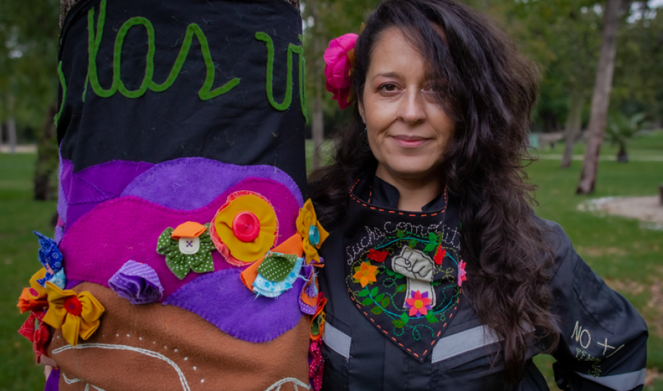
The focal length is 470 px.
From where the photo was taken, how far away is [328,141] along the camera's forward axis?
84.0 inches

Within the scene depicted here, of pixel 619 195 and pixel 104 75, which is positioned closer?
pixel 104 75

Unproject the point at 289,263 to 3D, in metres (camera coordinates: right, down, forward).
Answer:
(-0.12, 0.19, 1.30)

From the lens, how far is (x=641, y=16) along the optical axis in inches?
703

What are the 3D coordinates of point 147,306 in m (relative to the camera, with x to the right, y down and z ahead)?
(-0.44, 0.27, 1.13)

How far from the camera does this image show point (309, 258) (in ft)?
4.69

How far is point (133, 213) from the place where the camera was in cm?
115

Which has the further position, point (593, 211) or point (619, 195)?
point (619, 195)

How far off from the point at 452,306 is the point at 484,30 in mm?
905

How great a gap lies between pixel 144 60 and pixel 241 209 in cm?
45

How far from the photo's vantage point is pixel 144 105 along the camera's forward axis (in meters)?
1.18

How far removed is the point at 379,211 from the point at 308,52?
32.0ft

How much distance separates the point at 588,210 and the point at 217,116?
32.1ft

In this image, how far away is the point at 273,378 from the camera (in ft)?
3.89

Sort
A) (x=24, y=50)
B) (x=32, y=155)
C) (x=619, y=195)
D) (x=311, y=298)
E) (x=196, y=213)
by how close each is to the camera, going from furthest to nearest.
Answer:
(x=32, y=155) > (x=619, y=195) > (x=24, y=50) > (x=311, y=298) > (x=196, y=213)

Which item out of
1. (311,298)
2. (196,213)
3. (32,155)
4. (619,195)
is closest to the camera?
(196,213)

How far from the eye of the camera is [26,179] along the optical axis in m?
18.6

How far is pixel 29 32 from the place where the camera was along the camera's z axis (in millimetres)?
7191

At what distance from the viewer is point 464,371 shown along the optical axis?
1.48m

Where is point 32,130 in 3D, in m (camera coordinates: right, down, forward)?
(-33.44, -7.22, 52.94)

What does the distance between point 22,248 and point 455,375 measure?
25.5ft

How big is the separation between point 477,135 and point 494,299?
0.54 metres
